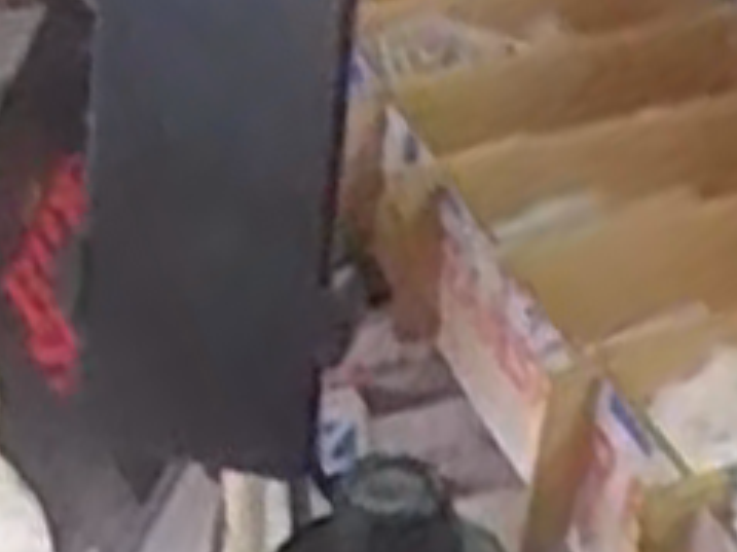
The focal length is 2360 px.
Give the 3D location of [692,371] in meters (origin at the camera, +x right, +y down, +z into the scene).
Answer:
(0.106, 0.031, 0.772)

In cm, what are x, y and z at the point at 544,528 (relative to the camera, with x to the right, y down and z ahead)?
(5.7, 8.3, 77.3)

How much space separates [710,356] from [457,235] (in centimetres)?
12.3

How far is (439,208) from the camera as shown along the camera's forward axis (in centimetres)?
86.9

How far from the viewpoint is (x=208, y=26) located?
0.727m

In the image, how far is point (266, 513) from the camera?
0.754 meters

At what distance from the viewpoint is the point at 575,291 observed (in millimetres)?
856

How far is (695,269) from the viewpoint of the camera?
850 millimetres

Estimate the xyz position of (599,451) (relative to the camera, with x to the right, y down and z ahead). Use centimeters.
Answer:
(7.3, 5.6, 74.8)

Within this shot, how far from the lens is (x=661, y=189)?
0.889 metres

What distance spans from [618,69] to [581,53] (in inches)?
0.97

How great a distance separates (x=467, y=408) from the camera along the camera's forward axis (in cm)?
88.0

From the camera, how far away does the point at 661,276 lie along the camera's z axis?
2.806 ft

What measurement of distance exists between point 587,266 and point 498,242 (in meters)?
0.038

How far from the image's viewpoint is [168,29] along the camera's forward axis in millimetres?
754

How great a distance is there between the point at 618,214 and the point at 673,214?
20 millimetres
